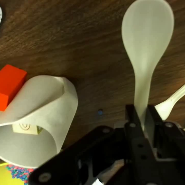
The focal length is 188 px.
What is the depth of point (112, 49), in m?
0.246
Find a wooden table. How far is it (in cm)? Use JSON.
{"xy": [90, 46], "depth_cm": 24.5}
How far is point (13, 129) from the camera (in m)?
0.246
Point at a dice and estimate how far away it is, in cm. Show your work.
Position in the image: (26, 129)
Opposite edges: (12, 127), (41, 130)
Span in the image = sqrt((41 - 12)^2 + (130 - 127)^2) = 29 px
Actual span ≈ 3.9 cm
Distance = focal length * actual span / span in the image = 188 * 3.9 / 29 = 25.3 cm
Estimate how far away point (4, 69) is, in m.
0.256
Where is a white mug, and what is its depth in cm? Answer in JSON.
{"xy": [60, 113], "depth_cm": 20.2}
